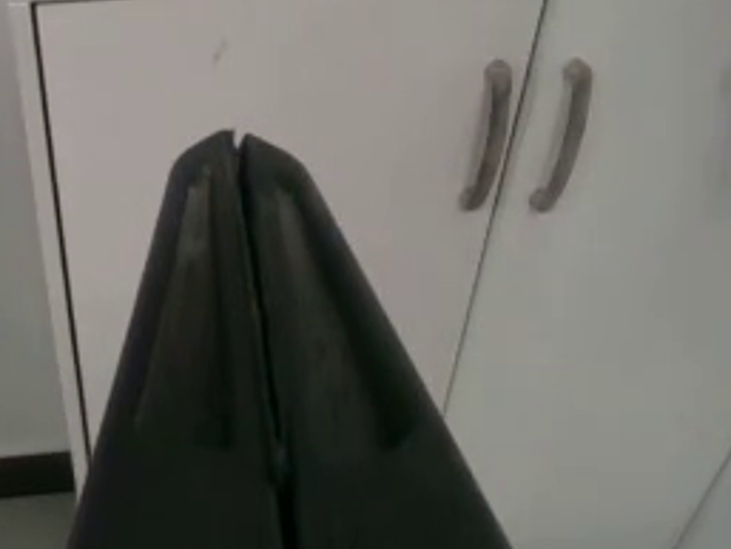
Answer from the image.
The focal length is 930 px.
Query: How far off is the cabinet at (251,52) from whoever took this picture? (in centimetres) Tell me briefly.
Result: The range from the camera to the cabinet at (251,52) is 51.7 centimetres.
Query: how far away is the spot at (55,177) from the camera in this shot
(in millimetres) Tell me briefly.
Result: In this image, the depth of the spot at (55,177) is roughly 534 millimetres.
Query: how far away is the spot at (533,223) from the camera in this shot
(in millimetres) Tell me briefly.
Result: The depth of the spot at (533,223) is 673 millimetres.
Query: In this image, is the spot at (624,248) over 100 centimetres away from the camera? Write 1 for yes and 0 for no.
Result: 0
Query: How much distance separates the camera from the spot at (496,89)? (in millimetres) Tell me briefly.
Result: The estimated depth of the spot at (496,89) from the camera is 575 millimetres.
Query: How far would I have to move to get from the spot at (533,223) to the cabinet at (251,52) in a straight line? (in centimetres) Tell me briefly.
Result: The straight-line distance between the spot at (533,223) and the cabinet at (251,52) is 25.0 centimetres.
